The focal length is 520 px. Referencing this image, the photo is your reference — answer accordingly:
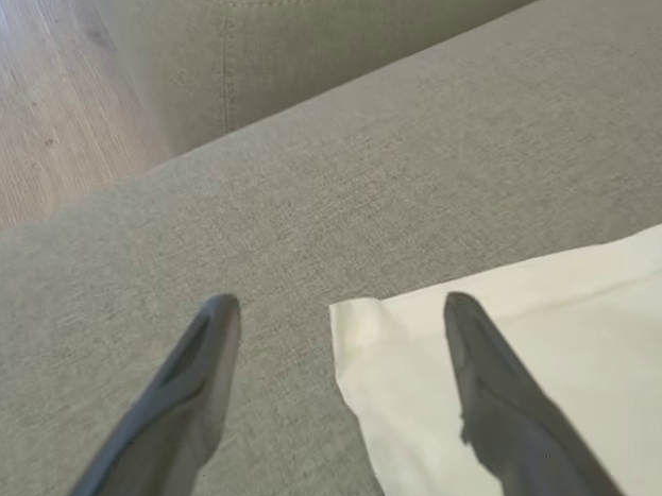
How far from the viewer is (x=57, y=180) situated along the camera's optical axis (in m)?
0.658

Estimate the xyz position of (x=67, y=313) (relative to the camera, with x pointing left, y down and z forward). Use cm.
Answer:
(10.0, 2.5, 19.6)

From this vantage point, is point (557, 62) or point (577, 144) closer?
point (577, 144)

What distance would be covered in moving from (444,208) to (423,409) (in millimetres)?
81

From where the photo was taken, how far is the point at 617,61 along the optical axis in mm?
247

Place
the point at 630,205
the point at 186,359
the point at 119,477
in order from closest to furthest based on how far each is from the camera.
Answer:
the point at 119,477 → the point at 186,359 → the point at 630,205

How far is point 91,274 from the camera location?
205 millimetres

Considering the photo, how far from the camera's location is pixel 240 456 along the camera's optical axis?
0.164 metres

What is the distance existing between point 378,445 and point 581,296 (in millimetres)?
89

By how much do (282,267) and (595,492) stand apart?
0.147 metres

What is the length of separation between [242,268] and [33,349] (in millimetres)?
82

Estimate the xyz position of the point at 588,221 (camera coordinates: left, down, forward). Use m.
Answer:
(-0.100, -0.010, 0.201)

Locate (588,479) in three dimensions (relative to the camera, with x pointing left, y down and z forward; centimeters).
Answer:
(-3.3, 3.0, 6.5)

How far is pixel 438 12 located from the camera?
373mm

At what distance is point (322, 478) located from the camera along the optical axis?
0.160 metres

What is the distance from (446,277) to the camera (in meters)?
0.192

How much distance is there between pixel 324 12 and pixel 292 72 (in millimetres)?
43

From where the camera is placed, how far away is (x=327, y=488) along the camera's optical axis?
0.520ft

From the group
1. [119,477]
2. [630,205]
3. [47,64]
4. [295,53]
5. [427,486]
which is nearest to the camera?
[119,477]

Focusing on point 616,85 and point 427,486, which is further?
point 616,85

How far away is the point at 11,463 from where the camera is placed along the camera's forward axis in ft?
0.551

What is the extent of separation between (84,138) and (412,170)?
23.46 inches

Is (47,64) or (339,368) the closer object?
(339,368)
